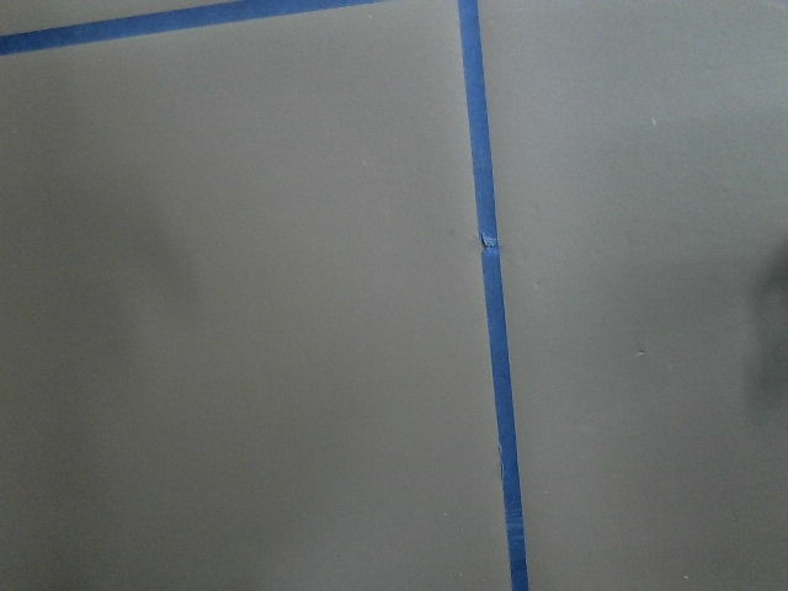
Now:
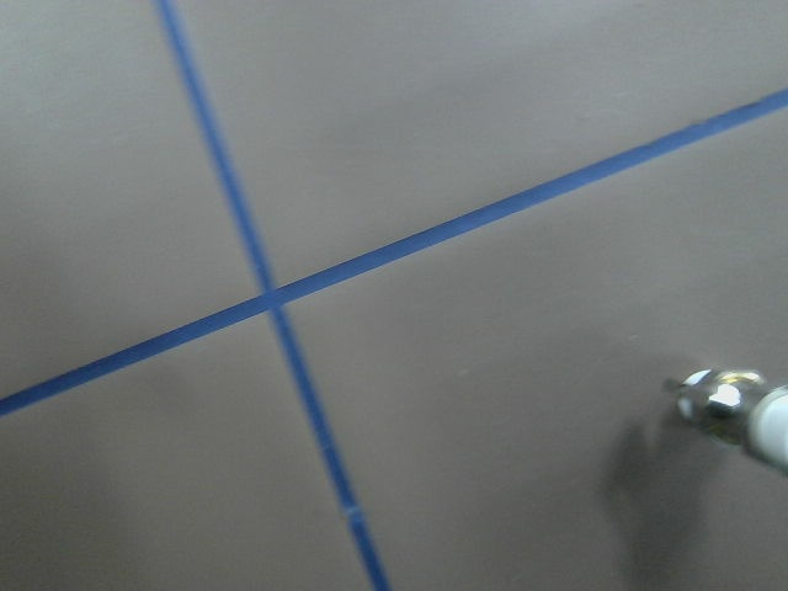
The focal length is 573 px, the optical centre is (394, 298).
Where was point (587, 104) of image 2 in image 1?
out of view
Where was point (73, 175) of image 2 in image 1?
out of view
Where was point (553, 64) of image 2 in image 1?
out of view
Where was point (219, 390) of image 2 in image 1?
[374, 76]
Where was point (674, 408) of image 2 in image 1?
out of view
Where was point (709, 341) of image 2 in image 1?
out of view
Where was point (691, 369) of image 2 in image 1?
out of view
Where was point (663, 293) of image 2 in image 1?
out of view
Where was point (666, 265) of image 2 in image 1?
out of view
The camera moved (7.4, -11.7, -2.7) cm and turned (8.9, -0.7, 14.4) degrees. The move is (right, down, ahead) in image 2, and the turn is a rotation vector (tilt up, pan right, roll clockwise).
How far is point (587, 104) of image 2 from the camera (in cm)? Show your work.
Same point in image 1: out of view, so can't triangulate
Depth ≈ 33.0 cm
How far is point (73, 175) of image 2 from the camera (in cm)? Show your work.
Same point in image 1: out of view, so can't triangulate
Depth ≈ 33.7 cm
